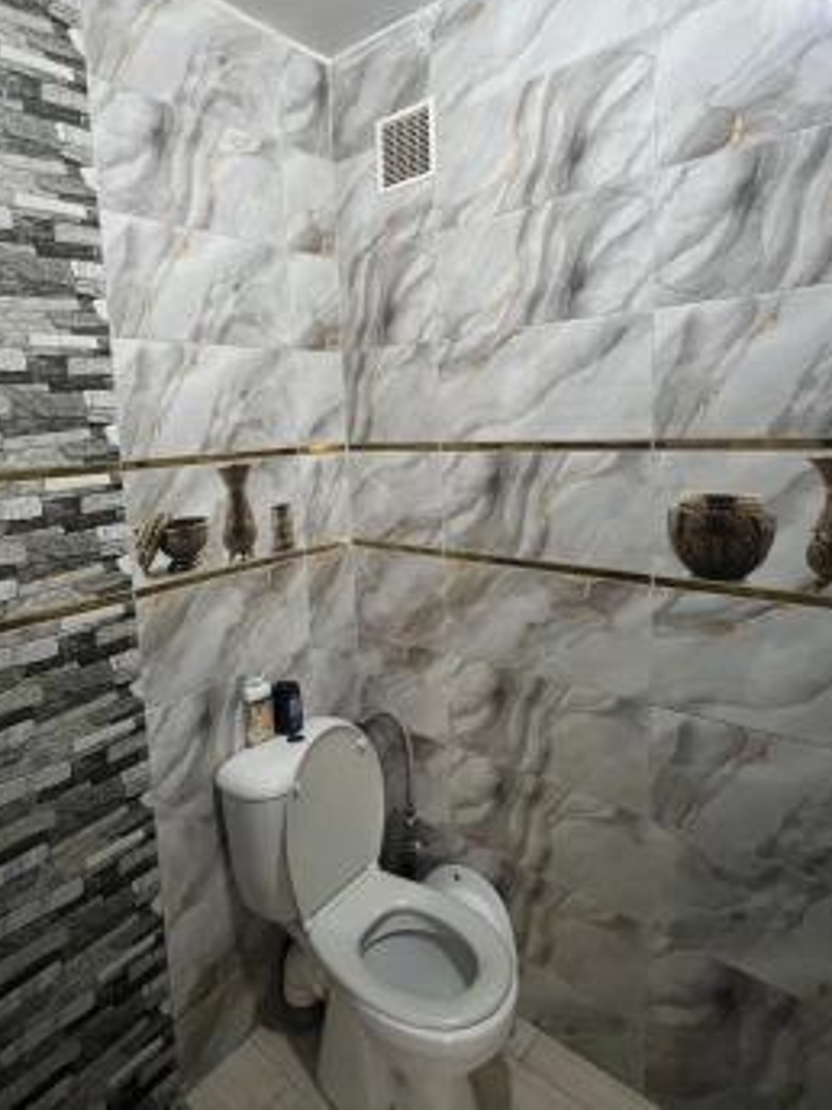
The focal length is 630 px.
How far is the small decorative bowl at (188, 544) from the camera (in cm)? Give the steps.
Endpoints: (185, 516), (185, 571)
Real size: about 12.4 cm
Size in pixels = 571 - 516 = 55 px
Depth = focal length * real size / size in pixels = 630 * 12.4 / 55 = 142.0 cm
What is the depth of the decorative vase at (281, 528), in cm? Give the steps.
Endpoints: (281, 501), (284, 555)
Real size: about 13.8 cm
Size in pixels = sqrt((284 - 281)^2 + (555 - 501)^2) = 54 px
Depth = focal length * real size / size in pixels = 630 * 13.8 / 54 = 161.0 cm
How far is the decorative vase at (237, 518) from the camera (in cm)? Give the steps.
Endpoints: (235, 463), (241, 562)
Real size: about 23.9 cm
Size in pixels = sqrt((241 - 235)^2 + (562 - 463)^2) = 99 px
Depth = focal length * real size / size in pixels = 630 * 23.9 / 99 = 152.1 cm
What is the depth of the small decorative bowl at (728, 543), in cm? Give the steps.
Endpoints: (667, 534), (775, 534)
Real size: about 19.7 cm
Size in pixels = 775 - 667 = 108 px
Depth = focal length * real size / size in pixels = 630 * 19.7 / 108 = 114.9 cm
